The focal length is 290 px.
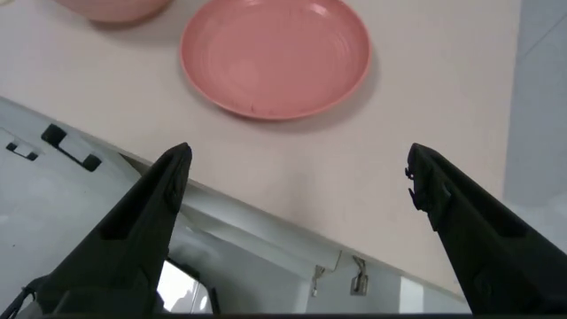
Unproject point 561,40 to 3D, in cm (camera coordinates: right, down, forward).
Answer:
(54.1, -23.1, 55.2)

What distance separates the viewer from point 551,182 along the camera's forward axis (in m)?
0.861

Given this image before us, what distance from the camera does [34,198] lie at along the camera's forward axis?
40.20 inches

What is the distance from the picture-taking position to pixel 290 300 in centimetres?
82.3

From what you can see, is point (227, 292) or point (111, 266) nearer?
point (111, 266)

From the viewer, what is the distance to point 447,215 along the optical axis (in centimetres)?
9.3

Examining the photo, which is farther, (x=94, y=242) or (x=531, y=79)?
(x=531, y=79)

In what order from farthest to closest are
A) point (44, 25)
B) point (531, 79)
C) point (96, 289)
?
1. point (531, 79)
2. point (44, 25)
3. point (96, 289)

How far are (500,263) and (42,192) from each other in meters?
1.319

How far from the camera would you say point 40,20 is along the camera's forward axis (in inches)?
11.02

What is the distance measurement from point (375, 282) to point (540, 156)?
33.51 inches

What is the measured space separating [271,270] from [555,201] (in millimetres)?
938

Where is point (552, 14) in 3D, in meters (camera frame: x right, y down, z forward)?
(0.498, -0.267, 0.525)

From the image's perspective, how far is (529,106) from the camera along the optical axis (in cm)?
69.3

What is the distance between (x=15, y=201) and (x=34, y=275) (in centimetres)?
28.0

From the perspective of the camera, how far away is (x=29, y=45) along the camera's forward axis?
0.909ft

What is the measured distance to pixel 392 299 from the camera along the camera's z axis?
209mm

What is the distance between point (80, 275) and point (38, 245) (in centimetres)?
122.5

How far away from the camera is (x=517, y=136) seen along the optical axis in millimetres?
766

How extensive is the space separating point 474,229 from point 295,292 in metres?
0.833

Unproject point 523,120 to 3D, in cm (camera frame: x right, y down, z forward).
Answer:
(61.6, -10.1, 72.6)

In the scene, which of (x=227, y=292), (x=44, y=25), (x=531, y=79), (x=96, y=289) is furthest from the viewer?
(x=227, y=292)
